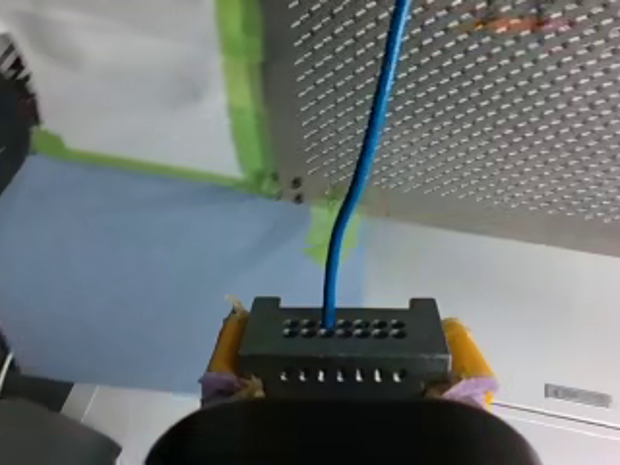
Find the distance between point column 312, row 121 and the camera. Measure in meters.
0.63
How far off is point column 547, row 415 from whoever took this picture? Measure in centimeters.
103
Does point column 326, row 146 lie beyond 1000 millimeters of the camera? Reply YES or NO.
NO
